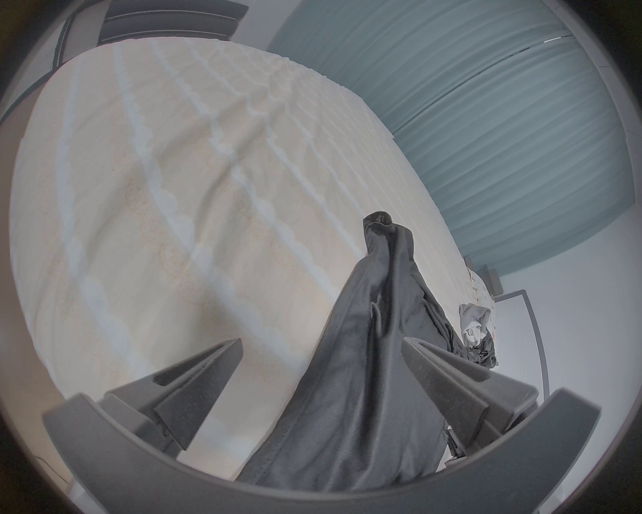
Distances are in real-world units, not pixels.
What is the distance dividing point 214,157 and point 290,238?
0.343 ft

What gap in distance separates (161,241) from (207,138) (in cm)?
11.2

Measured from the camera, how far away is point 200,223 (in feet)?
0.36

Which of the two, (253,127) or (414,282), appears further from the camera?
(414,282)

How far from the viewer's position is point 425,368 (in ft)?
0.21

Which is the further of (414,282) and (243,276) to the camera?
(414,282)

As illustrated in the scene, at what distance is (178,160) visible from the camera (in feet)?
0.35

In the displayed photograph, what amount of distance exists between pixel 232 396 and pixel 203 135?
0.22 meters

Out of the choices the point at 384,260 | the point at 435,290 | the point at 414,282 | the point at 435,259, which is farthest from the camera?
the point at 435,259

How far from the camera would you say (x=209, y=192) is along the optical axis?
0.12 meters

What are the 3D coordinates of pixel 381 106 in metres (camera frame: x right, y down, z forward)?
(0.489, -1.204, 1.079)

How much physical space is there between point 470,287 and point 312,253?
130.3 centimetres

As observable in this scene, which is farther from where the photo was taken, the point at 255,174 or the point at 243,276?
the point at 255,174

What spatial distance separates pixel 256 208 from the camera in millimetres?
145

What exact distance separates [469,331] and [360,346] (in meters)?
0.61

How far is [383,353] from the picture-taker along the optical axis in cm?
16.9

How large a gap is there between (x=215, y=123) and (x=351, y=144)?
12.38 inches

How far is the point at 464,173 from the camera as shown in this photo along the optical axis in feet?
3.44

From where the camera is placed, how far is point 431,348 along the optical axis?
69 millimetres

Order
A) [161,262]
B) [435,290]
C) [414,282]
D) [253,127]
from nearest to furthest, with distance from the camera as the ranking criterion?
[161,262]
[253,127]
[414,282]
[435,290]

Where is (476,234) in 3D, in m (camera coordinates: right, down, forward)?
(1.421, -0.200, 1.233)

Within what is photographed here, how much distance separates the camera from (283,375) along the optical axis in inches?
4.34

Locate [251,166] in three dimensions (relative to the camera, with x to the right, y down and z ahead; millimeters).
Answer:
(-69, -90, 155)
